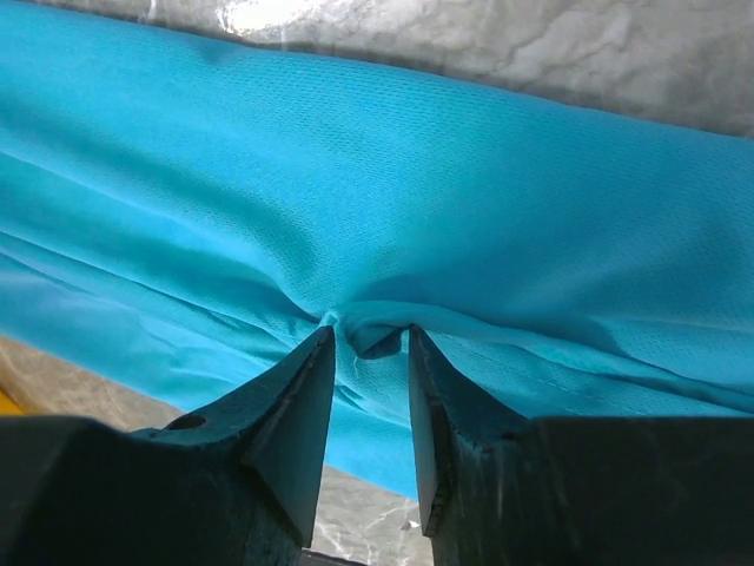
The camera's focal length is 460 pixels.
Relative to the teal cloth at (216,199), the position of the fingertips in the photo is lower.
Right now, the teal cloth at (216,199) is 9 centimetres from the gripper tips.
